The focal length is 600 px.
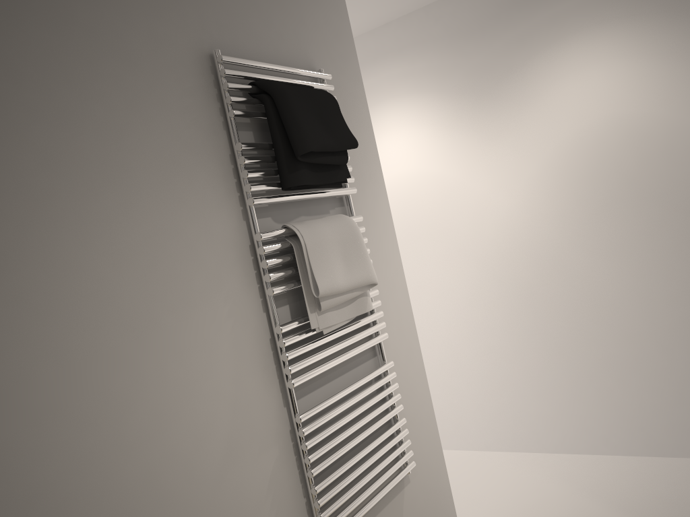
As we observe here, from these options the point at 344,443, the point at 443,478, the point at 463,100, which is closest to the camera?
the point at 344,443

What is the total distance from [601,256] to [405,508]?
1.72 metres

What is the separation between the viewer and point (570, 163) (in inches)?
117

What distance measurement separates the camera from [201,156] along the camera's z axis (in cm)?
141

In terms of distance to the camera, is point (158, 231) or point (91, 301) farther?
point (158, 231)

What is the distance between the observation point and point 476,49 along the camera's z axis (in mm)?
3171

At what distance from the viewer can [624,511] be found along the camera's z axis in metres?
2.52

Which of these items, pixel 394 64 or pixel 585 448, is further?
pixel 394 64

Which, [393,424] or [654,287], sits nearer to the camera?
[393,424]

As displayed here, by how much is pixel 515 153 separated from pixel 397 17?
1041 mm

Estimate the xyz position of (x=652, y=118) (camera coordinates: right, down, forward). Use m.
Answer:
(1.42, -0.56, 2.75)

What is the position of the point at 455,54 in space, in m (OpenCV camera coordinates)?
(0.60, -1.00, 3.24)

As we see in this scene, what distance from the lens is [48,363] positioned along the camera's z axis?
1042 millimetres

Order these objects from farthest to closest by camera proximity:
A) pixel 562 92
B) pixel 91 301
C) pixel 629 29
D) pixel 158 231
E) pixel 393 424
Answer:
pixel 562 92 → pixel 629 29 → pixel 393 424 → pixel 158 231 → pixel 91 301

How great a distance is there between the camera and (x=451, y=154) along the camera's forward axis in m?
3.33

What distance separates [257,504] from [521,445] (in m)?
2.33

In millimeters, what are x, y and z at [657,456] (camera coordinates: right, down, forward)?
(1530, 1069, 2926)

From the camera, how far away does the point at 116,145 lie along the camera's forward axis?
1.23 m

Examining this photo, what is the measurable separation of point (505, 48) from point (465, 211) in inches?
34.5

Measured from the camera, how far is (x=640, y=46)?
2745 mm

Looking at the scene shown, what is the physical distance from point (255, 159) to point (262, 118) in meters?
0.13

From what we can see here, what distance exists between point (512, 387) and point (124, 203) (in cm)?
265

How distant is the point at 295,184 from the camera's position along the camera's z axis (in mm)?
1533
